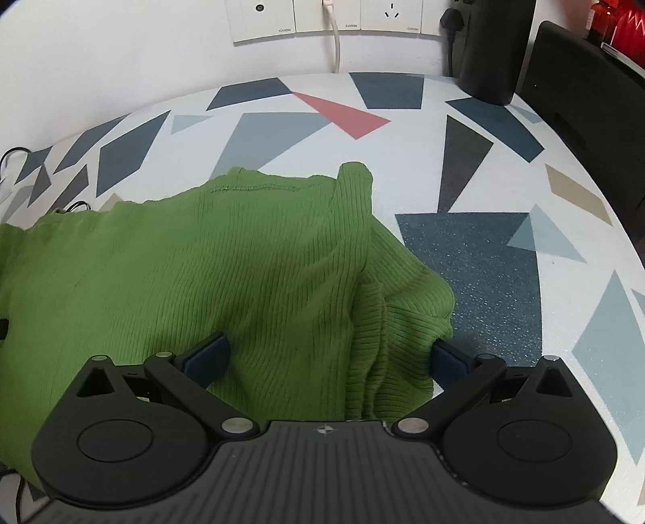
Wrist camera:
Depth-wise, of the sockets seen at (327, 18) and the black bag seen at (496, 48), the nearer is the black bag.
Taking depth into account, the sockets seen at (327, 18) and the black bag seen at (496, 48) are 21.3 centimeters apart.
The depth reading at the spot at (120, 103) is 33.5 centimeters.
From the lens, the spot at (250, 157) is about 24.5 centimeters away.
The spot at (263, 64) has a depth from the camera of 33.4 centimeters.
